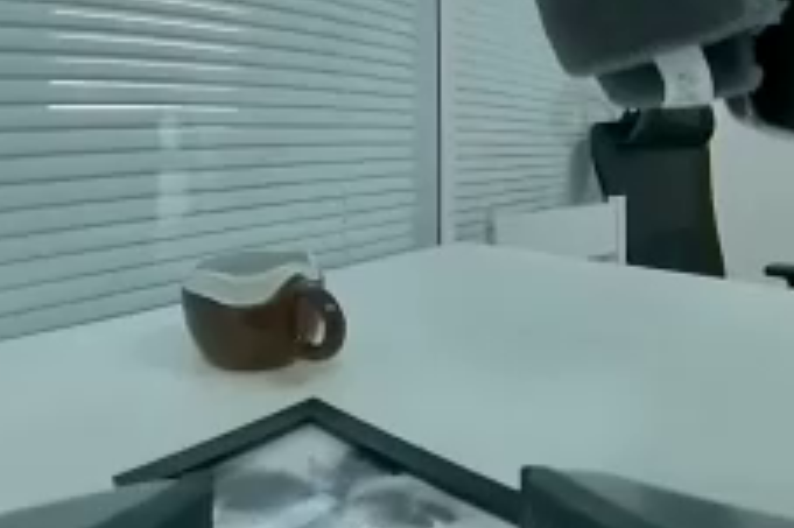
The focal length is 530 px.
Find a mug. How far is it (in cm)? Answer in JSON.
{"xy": [260, 319], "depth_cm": 33.7}
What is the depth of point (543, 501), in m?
0.082
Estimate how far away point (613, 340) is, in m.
0.400
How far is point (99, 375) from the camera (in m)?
0.337
